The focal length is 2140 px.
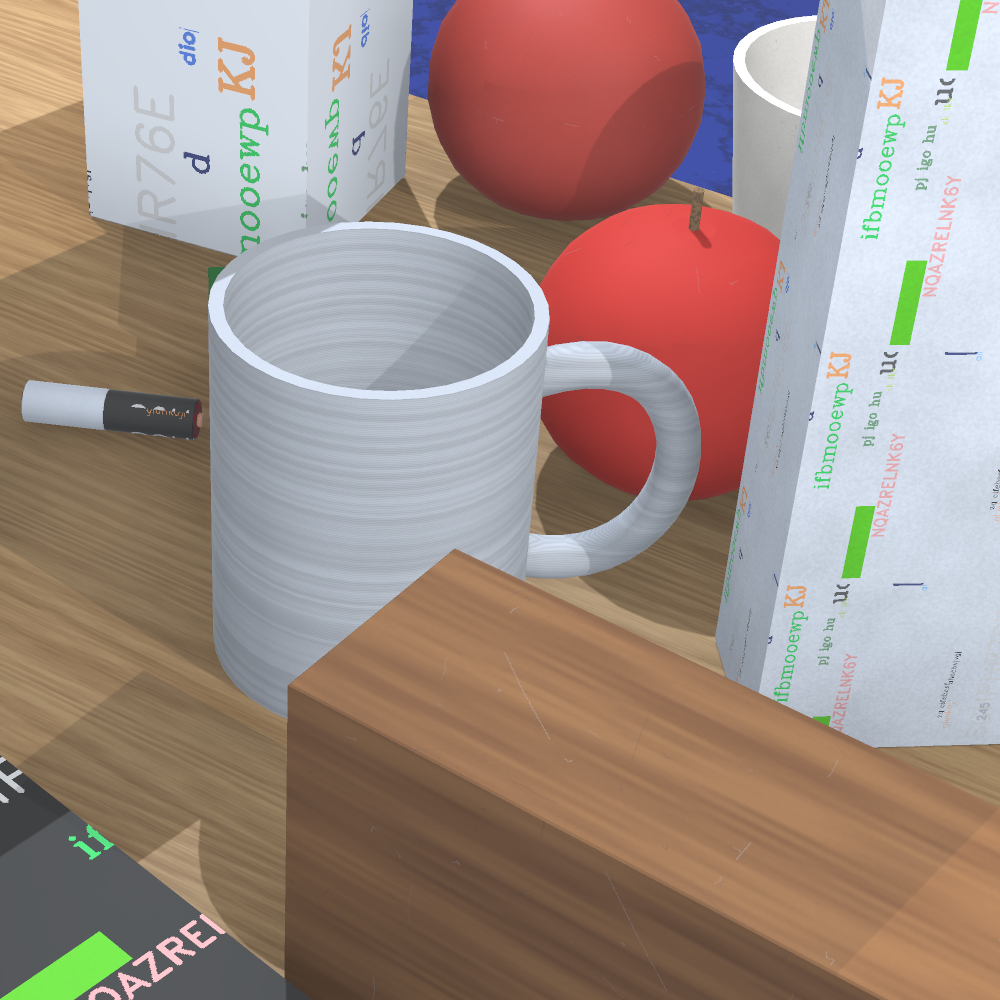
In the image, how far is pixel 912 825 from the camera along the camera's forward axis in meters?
0.338

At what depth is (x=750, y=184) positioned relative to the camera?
552 mm

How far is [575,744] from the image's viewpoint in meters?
0.348

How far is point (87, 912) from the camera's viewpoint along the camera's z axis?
39.3cm

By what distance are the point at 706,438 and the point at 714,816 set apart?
173 millimetres

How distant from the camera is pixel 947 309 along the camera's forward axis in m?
0.399

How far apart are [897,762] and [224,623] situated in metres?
0.170

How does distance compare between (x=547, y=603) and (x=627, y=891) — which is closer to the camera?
(x=627, y=891)

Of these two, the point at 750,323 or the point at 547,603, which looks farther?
the point at 750,323

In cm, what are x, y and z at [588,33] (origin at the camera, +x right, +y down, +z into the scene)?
(2.5, -13.0, 59.7)

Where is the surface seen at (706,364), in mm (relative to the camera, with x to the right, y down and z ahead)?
(47, -31, 490)

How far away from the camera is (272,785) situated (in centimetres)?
44.4

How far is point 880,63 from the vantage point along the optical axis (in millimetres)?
367

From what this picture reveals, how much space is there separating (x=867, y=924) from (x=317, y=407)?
151 millimetres

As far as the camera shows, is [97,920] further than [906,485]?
No

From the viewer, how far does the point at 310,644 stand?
44.6 centimetres

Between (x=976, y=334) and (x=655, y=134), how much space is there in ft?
0.732

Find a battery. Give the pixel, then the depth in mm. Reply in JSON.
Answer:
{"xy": [111, 410], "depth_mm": 536}
